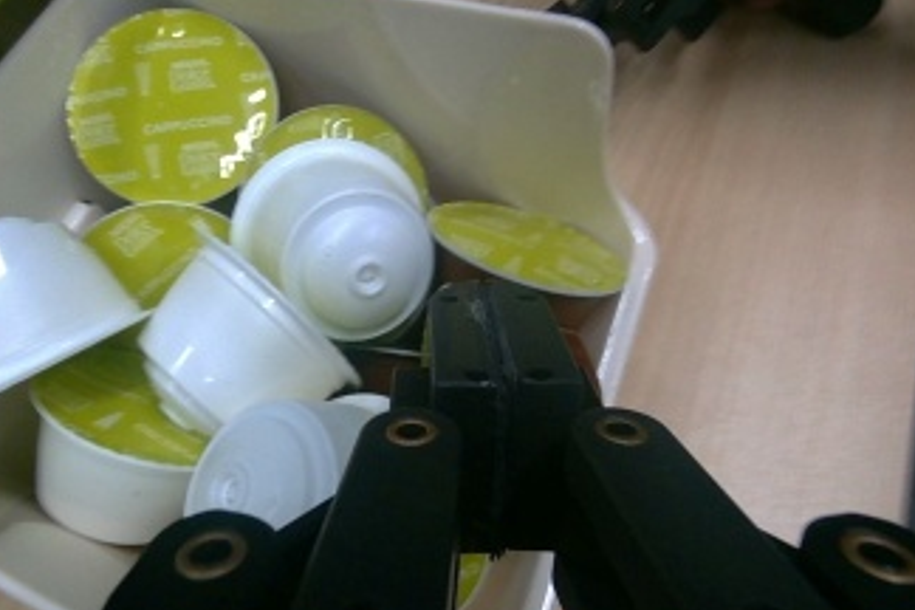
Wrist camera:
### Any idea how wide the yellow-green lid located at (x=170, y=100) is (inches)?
about 2.1 in

